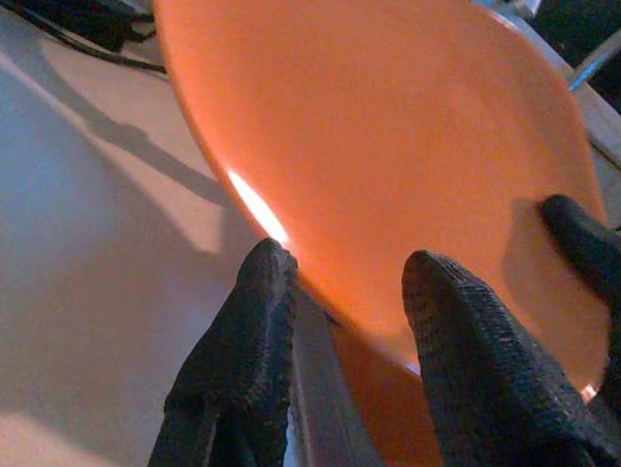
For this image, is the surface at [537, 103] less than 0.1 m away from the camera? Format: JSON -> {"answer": false}
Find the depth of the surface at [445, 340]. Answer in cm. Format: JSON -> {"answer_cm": 7.4}
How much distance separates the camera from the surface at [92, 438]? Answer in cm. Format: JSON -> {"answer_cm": 11.6}
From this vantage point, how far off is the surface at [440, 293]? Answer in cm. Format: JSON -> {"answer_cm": 8.1}
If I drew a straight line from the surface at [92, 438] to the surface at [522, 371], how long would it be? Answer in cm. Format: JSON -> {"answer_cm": 11.4}
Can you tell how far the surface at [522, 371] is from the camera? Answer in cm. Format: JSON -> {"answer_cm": 5.9}
